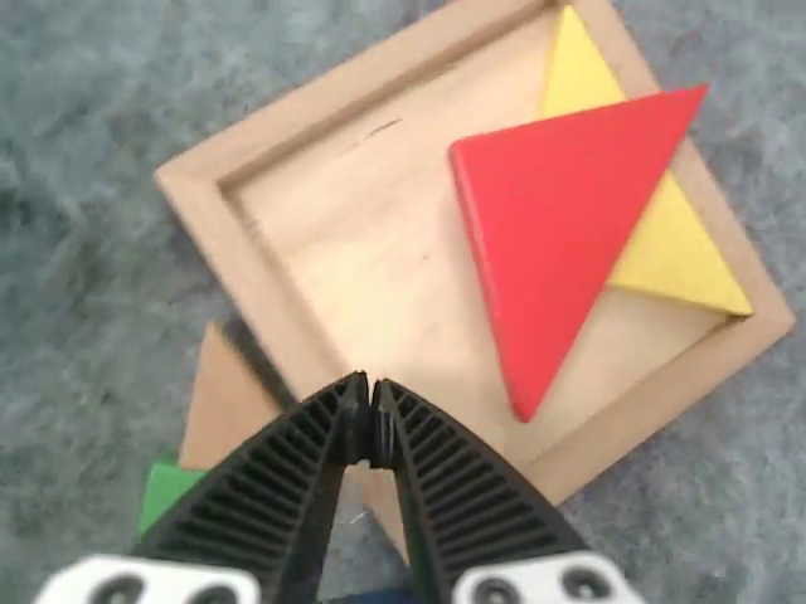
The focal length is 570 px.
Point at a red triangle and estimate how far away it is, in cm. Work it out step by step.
Location: (556, 191)
Edges: (452, 167), (618, 256)
Span in the image = √((618 − 452)² + (256 − 167)²) = 188 px
True span ≈ 4.9 cm
Depth = focal length × true span ÷ span in the image = 570 × 4.9 ÷ 188 = 14.9 cm
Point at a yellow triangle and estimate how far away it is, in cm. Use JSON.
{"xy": [670, 258], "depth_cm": 16.0}
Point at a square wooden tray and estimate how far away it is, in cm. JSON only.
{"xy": [320, 210], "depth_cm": 15.3}
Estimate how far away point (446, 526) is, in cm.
8.8
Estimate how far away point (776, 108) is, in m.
0.176
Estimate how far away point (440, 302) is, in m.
0.157
